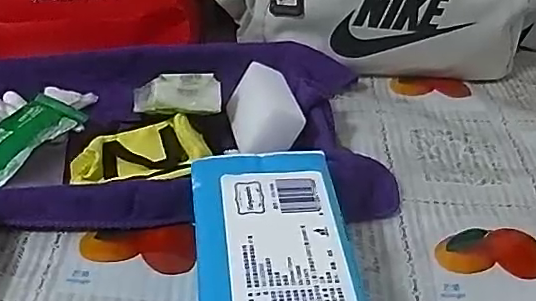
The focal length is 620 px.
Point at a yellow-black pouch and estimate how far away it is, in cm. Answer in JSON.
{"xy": [136, 153], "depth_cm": 47.1}
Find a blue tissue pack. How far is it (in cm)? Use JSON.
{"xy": [280, 272], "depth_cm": 31.8}
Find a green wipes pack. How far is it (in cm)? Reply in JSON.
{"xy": [14, 142], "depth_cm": 47.4}
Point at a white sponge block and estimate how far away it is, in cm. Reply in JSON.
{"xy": [266, 108], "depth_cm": 44.4}
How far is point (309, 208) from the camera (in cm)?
35.5
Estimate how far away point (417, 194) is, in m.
0.448
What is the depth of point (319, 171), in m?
0.383
